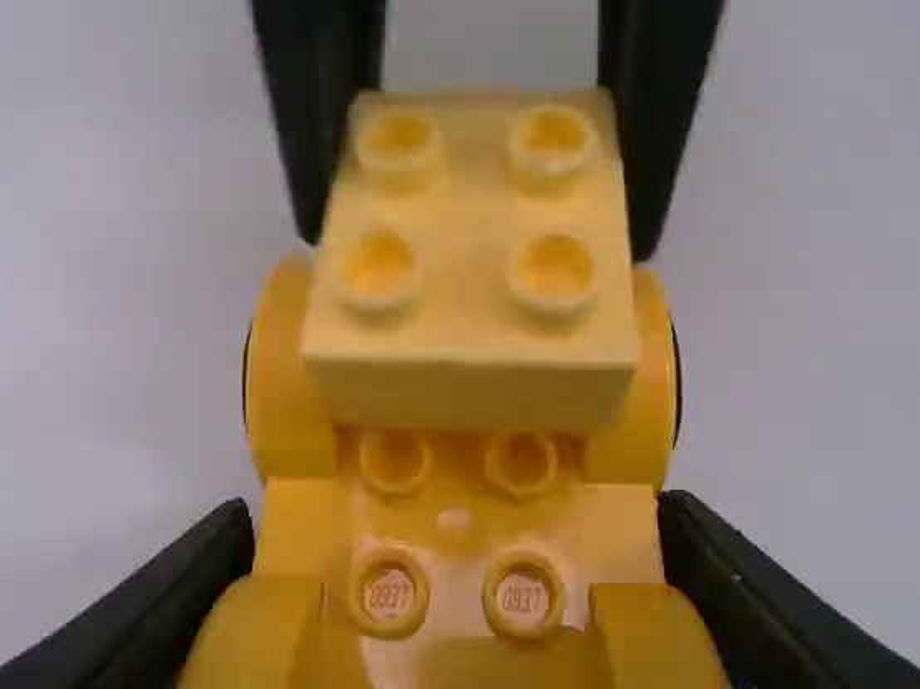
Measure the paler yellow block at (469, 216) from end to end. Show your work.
Physical size ≈ 4.4 cm
Endpoints: (469, 90), (469, 429)
Size in pixels = 429 - 90 = 339 px
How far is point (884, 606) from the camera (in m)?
0.097
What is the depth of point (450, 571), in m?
0.082
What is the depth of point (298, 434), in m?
0.086
